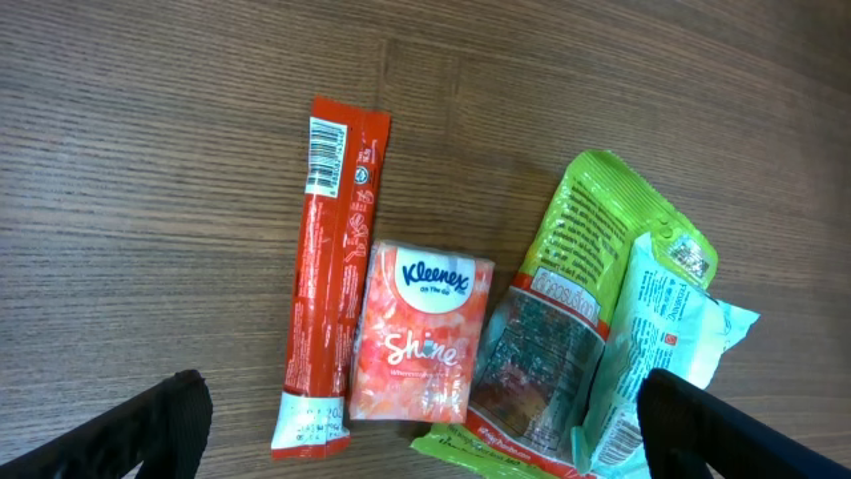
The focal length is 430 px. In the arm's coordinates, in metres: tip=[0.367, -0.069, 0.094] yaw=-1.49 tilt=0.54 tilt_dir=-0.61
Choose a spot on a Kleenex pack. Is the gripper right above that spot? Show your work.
Kleenex pack: at (419, 331)
Where the gripper would land: (345, 308)
Offset right in the picture ≈ 0.028 m
Offset up in the picture ≈ -0.008 m
Picture right, in the arm's axes = (cos(yaw), sin(yaw)) = (cos(-1.49), sin(-1.49)) = (0.081, -0.997)
Picture up, in the arm's axes = (-sin(yaw), cos(yaw)) = (0.997, 0.081)
Move = offset right × picture right + offset up × picture up = 0.028 × (0.081, -0.997) + (-0.008) × (0.997, 0.081) = (-0.006, -0.029) m
Target = tip + move = (0.367, -0.069) + (-0.006, -0.029) = (0.361, -0.098) m
Distance to move = √((-0.006)² + (-0.029)²) = 0.030 m
Lined up (within 0.02 m)? 0.030 ≥ 0.02, so no
